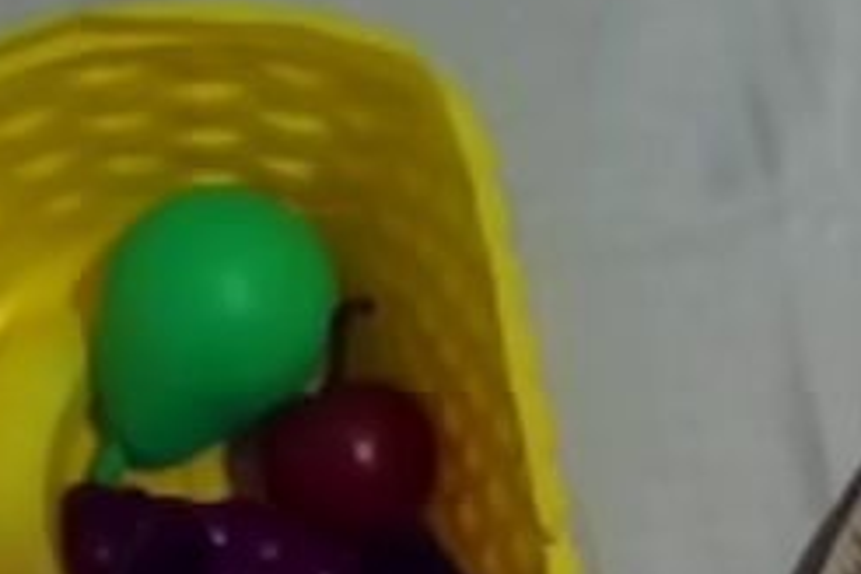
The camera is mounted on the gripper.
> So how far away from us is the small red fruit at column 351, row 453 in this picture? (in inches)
Maybe 14.2 in.
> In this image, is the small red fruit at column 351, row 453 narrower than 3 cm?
no
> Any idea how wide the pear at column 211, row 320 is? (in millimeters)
About 70 mm, judging by the image.
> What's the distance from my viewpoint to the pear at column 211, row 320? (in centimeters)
37.0 cm from the camera.
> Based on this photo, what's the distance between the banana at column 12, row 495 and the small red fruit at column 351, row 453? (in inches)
That's roughly 4.1 in.
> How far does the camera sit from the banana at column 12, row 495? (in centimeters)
Roughly 39.1 cm.
